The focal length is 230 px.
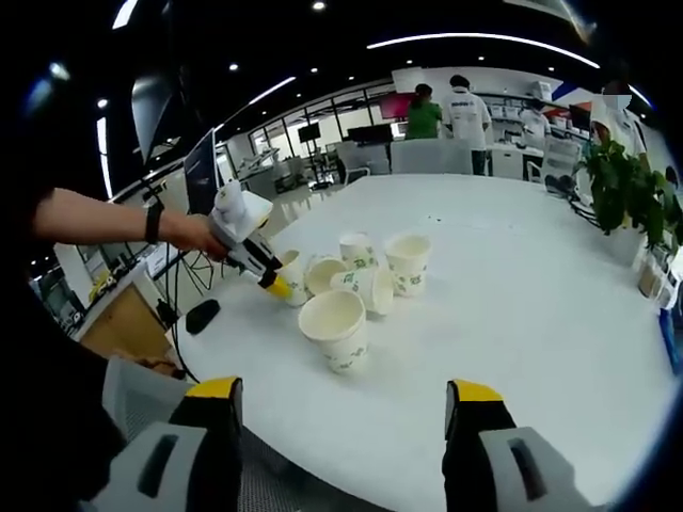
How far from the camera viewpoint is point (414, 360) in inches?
10.43

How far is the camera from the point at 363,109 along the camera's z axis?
4.364m

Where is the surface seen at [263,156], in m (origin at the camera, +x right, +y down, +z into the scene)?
(-1.916, -2.808, 4.568)

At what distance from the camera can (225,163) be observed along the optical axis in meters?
5.008

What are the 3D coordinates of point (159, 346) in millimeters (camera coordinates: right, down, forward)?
(-1466, 575, 1271)

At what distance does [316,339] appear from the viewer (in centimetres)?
22.1

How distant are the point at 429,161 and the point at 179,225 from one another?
43.37 inches

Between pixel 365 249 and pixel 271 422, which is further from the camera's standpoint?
pixel 365 249

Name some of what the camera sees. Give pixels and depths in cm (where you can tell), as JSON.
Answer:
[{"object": "tabletop", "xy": [512, 320], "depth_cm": 26.0}, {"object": "paper cups", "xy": [352, 288]}]

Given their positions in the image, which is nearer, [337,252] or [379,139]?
[337,252]

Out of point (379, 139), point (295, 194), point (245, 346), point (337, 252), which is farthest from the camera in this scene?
point (295, 194)

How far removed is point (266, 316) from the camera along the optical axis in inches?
16.00

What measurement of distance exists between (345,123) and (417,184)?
5.085 meters

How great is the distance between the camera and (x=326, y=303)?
26.3cm

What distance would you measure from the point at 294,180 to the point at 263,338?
5.357 m

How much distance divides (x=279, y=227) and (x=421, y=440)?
3155 millimetres

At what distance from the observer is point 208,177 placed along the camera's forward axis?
1.594 ft

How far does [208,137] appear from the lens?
431mm
